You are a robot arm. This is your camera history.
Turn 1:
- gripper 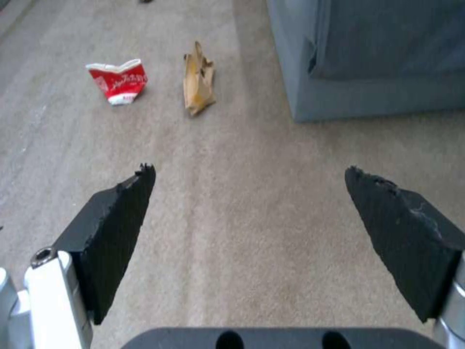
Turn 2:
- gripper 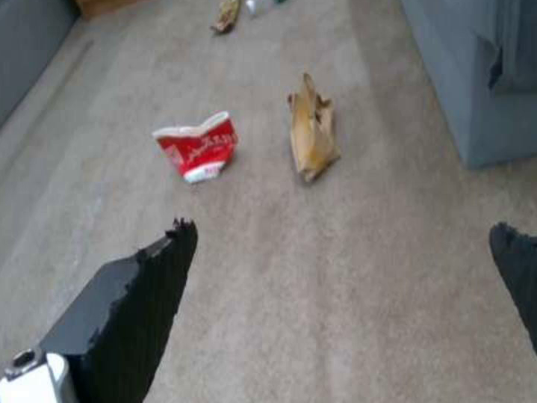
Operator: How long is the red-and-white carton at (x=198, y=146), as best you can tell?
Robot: 147mm
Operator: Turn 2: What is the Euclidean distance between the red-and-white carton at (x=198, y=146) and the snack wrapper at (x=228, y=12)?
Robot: 623mm
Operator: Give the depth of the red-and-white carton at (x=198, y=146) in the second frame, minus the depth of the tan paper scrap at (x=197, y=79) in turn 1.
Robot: 98mm
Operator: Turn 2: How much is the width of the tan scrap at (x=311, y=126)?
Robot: 92mm
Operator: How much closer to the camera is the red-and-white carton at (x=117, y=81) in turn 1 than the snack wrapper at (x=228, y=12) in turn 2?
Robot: 505mm
